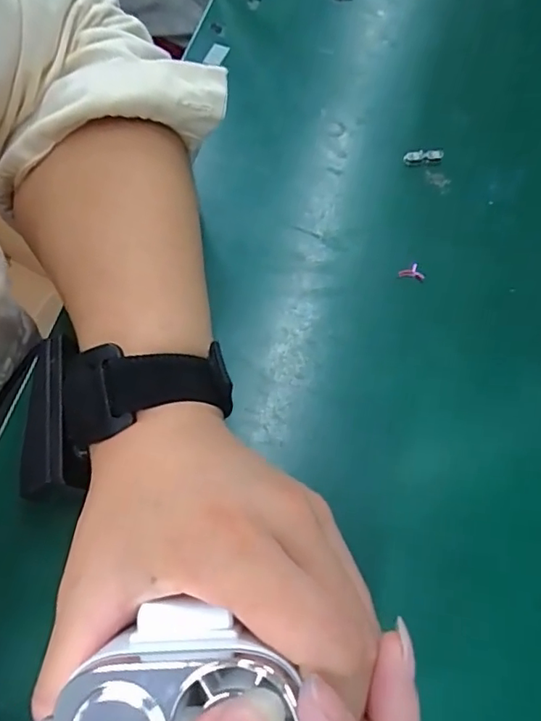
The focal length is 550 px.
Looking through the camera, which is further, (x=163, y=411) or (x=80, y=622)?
(x=163, y=411)

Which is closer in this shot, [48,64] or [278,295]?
[48,64]

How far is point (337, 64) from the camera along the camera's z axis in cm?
38.7

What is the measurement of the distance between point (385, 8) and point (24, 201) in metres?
0.314

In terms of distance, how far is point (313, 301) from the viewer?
1.006ft

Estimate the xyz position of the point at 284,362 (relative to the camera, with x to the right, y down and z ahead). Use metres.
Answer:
(0.007, 0.001, 0.290)

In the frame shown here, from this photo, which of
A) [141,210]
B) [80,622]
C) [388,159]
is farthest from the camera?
[388,159]

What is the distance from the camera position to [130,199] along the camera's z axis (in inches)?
9.45

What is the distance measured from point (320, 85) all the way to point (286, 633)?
354 millimetres

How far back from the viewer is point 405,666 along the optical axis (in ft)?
0.512

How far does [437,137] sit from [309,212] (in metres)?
0.106

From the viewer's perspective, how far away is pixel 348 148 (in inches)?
13.91

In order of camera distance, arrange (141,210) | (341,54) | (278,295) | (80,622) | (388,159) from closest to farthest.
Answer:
(80,622), (141,210), (278,295), (388,159), (341,54)

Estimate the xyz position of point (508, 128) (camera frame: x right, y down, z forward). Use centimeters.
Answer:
(16.0, -15.6, 36.7)

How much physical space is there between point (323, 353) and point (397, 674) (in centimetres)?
16.9

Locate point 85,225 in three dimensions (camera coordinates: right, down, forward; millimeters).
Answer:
(-78, -57, 231)

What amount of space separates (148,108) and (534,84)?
0.290 meters

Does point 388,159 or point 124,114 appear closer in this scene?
point 124,114

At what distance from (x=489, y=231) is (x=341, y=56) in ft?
0.562

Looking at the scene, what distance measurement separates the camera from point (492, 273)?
322mm

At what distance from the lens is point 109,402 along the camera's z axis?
0.657ft

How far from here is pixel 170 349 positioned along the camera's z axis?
0.216 m

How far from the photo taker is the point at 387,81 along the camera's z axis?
38.2 centimetres
